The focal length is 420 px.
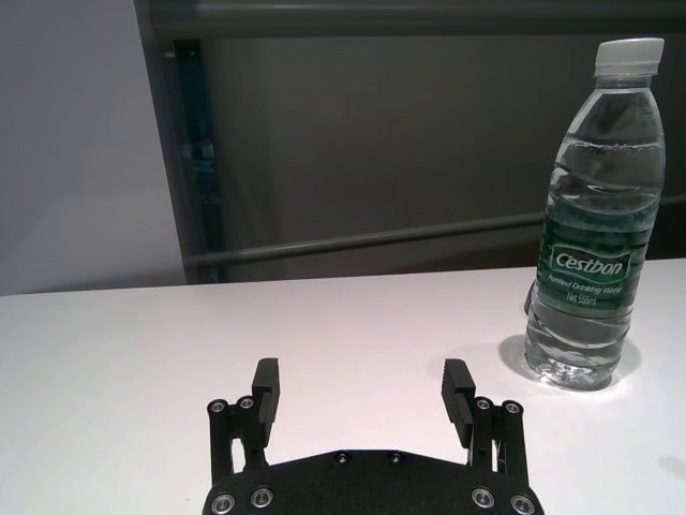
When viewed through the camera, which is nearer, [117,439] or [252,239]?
[117,439]

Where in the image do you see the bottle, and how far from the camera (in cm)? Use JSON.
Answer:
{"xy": [596, 247], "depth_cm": 24.2}

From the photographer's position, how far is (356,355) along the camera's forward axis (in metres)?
0.326

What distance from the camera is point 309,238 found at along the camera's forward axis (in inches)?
32.80

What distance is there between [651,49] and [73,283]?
51.7cm

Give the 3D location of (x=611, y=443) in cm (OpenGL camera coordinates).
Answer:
(15.6, -10.7, -23.8)

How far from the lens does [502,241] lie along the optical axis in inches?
36.52

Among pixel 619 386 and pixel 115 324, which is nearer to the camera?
pixel 619 386

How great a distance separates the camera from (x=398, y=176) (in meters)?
0.822

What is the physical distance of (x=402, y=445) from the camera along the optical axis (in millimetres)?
242

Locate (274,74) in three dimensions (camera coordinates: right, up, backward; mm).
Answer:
(-110, 310, -712)

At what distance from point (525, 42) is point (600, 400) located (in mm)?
728

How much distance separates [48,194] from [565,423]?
1.559ft

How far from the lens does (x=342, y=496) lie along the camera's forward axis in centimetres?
9.0

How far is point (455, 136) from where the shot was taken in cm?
81.6

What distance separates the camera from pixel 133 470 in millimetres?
232

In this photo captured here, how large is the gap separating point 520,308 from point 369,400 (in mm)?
188

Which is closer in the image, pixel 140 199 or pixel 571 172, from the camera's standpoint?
pixel 571 172
